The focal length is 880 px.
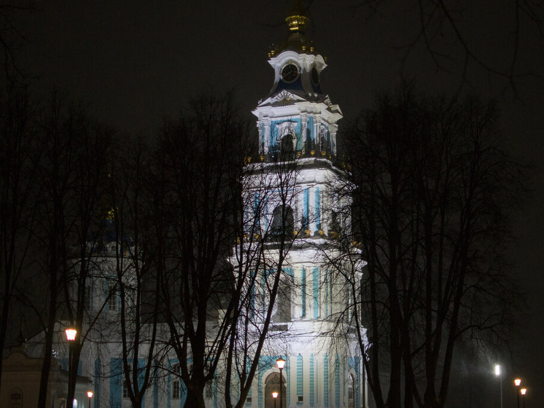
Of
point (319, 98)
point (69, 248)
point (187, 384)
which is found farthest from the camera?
point (319, 98)

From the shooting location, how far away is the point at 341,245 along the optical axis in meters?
26.7

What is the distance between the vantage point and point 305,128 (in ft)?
180

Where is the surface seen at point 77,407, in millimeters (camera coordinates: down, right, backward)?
(11315, -10812, -49187)

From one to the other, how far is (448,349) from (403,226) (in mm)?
3981

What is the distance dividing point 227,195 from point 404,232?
5.46 meters

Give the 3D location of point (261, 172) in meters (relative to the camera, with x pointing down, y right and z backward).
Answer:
(-1.07, -0.33, -29.39)

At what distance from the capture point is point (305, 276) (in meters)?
55.5

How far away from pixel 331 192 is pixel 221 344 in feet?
20.6

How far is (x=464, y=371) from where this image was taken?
74.1 m

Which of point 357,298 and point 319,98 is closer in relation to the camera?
point 357,298

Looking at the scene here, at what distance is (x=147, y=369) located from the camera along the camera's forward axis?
25.9 meters

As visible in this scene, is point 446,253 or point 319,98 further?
point 319,98

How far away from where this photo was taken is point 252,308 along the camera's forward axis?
2646 cm

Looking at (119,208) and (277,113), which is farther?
(277,113)

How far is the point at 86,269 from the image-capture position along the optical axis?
27.5m

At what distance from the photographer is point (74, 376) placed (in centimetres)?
2601

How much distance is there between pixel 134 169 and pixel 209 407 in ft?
116

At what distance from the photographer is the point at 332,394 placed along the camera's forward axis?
5579 cm

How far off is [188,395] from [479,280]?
29.3ft

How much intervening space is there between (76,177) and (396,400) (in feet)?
38.6

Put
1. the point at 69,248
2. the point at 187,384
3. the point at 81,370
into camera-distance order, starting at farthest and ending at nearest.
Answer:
the point at 81,370, the point at 69,248, the point at 187,384

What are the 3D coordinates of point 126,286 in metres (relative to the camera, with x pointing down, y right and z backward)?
(2.48, -4.34, -26.48)
